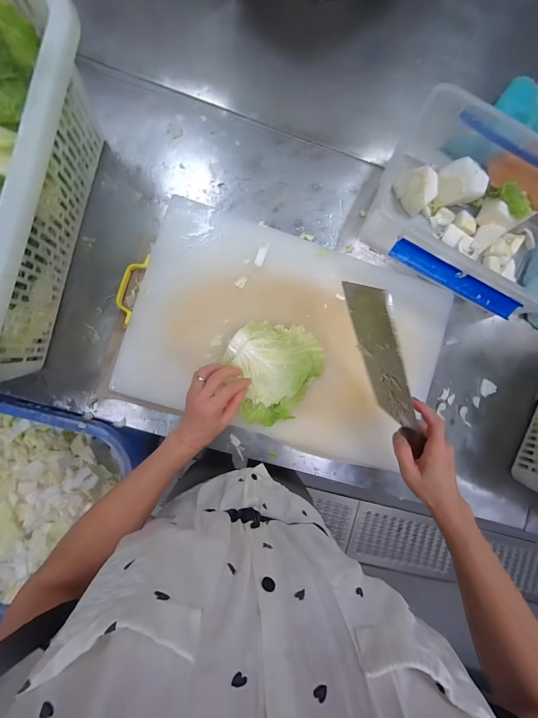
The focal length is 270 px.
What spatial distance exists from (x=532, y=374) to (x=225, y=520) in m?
0.66

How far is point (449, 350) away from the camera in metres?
0.52

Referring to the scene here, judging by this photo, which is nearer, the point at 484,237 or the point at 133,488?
the point at 133,488

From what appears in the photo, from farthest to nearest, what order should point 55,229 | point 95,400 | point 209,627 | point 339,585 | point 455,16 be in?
1. point 455,16
2. point 95,400
3. point 55,229
4. point 339,585
5. point 209,627

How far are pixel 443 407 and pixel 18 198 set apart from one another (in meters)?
0.70

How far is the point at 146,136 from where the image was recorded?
1.579 feet

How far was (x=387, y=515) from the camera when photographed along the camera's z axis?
1397 millimetres

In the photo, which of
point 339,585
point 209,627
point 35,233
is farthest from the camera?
point 35,233

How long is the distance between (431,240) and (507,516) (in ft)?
1.87

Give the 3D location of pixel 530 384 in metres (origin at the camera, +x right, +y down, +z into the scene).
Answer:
(0.533, 0.052, 0.547)

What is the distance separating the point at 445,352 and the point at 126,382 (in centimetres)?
58.8

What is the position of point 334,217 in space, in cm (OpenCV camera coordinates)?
(12.6, -26.9, 51.1)

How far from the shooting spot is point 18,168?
0.945ft

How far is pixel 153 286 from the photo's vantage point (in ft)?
1.50

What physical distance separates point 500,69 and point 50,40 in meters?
0.85

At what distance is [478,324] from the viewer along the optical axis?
1.748 feet

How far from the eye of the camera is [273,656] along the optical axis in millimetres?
172

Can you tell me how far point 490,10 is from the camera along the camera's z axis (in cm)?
57.5

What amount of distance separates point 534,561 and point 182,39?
2626 mm

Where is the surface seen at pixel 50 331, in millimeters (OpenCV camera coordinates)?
(-367, -47, 452)

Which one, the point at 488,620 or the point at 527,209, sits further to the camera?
the point at 527,209

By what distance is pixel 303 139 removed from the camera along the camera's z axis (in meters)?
0.51
